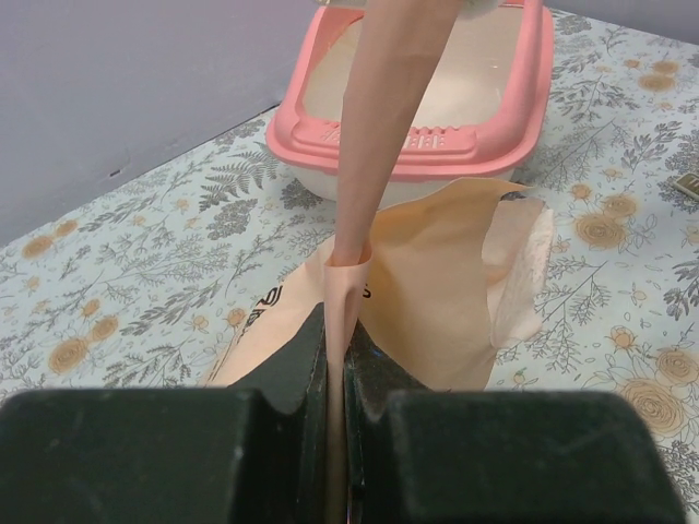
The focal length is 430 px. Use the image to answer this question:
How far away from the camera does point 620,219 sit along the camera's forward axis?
1.348 ft

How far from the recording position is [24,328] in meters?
0.458

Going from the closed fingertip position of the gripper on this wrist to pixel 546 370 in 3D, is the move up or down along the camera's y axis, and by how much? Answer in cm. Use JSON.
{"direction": "down", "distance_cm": 6.4}

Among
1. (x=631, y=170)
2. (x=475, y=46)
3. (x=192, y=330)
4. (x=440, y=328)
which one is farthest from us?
(x=475, y=46)

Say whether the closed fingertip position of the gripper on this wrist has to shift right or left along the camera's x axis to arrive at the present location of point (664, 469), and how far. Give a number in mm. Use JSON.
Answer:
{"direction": "right", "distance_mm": 24}

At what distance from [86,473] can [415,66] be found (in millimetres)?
79

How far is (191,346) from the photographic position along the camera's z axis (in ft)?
1.328

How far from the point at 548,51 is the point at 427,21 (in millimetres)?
456

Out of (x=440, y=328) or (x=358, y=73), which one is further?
(x=440, y=328)

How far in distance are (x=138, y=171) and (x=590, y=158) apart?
0.596m

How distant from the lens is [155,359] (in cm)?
40.3

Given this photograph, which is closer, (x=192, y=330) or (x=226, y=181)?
(x=192, y=330)

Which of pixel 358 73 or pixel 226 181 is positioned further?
pixel 226 181

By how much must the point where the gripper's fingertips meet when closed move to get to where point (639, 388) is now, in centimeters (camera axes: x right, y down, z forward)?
(22.2, 7.2, 16.3)

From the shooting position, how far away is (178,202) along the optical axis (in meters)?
0.550

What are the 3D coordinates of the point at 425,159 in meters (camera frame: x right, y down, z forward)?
(0.075, -0.094, 0.380)

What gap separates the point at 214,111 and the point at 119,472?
27.19 inches

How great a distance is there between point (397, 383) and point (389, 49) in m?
0.063

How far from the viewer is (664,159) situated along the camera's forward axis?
1.481ft

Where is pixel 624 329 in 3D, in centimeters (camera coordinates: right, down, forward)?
(22.9, 5.1, 34.2)

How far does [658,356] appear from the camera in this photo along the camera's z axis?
0.324 meters

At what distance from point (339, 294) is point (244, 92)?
640mm

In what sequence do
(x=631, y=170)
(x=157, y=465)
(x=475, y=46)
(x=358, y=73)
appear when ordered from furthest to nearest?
(x=475, y=46) > (x=631, y=170) > (x=358, y=73) > (x=157, y=465)

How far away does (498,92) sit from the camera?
578 millimetres

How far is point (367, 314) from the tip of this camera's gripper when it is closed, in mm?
23

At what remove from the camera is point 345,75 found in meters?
0.615

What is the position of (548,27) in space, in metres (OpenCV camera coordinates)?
(0.225, -0.258, 0.458)
